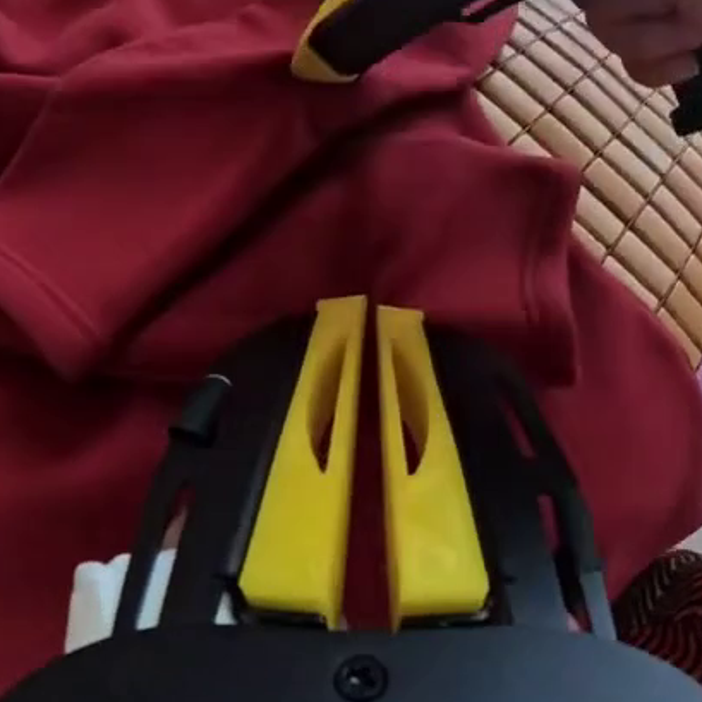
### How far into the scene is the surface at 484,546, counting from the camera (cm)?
7.1

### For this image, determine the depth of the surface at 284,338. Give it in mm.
108

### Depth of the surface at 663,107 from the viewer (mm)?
238

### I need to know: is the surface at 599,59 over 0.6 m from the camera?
no

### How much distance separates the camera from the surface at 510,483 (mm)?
78

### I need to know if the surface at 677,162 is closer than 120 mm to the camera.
no

